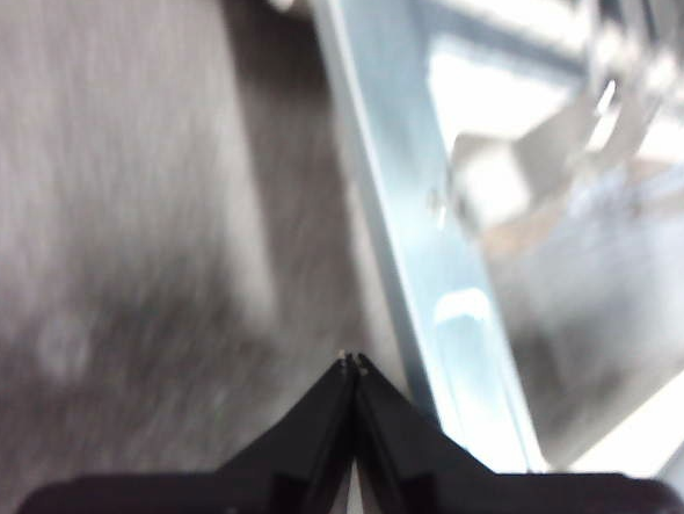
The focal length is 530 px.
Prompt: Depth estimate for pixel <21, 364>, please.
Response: 11.2 centimetres

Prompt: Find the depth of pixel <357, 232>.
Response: 18.4 centimetres

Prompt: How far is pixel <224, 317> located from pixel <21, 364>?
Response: 4.8 centimetres

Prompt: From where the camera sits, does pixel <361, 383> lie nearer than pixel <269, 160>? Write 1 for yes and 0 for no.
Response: 1

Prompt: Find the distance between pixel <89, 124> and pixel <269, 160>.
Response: 5.2 centimetres

